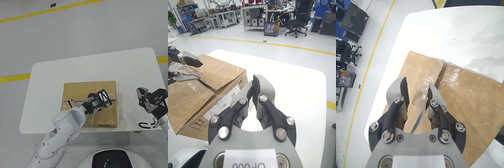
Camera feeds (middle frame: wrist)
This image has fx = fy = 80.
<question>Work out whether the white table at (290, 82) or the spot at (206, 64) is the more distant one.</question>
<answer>the white table at (290, 82)</answer>
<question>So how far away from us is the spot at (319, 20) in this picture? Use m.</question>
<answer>2.25 m</answer>
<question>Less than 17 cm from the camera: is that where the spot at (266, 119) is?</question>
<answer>yes</answer>
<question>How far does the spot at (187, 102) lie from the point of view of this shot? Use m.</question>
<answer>0.20 m</answer>
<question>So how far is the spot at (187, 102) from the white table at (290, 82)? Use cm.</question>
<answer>43 cm</answer>
